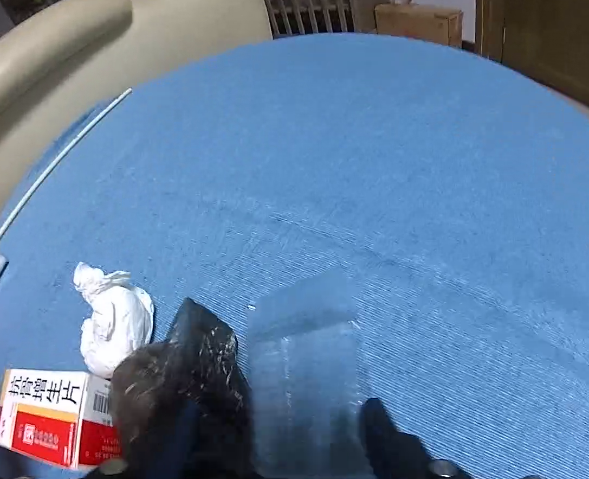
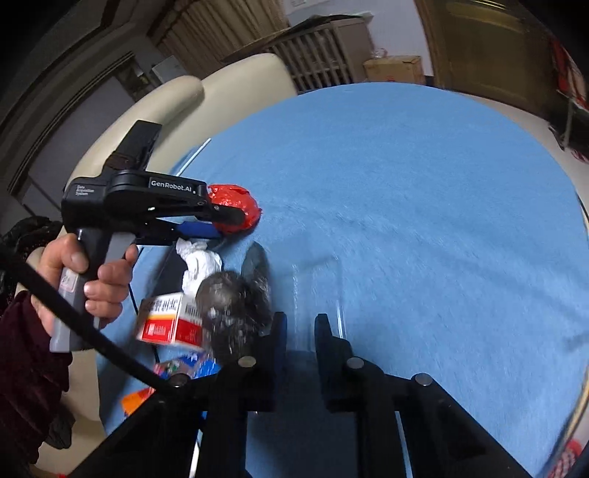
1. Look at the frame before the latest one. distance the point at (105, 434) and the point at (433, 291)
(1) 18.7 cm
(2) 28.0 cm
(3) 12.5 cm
1
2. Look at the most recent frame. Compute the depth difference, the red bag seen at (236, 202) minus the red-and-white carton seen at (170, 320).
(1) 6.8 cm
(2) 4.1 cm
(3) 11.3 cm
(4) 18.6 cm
1
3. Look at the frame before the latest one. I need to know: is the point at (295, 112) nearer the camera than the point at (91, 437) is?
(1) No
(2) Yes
1
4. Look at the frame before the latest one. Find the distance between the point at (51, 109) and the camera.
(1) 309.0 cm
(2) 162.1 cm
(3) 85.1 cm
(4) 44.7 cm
4
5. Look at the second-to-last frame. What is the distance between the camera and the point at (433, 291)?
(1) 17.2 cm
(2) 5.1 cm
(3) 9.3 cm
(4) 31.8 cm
1
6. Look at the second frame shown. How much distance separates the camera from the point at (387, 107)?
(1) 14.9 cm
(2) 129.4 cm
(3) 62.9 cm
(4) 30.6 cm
4
